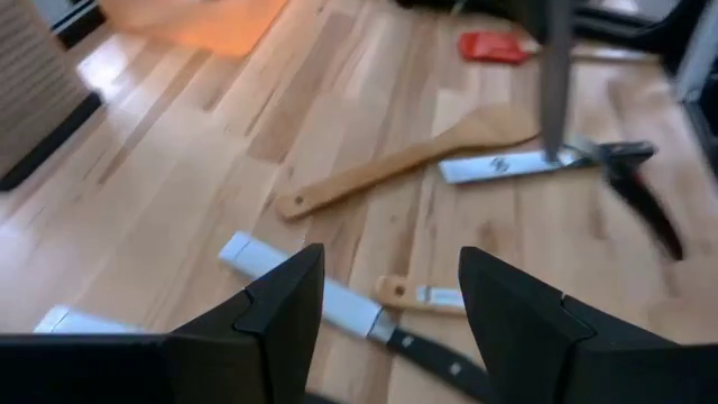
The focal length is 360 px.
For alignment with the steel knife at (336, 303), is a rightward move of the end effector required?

nope

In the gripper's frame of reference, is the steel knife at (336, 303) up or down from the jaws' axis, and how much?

10.3 cm down.

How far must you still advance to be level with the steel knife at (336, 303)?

Approx. 13.0 cm.

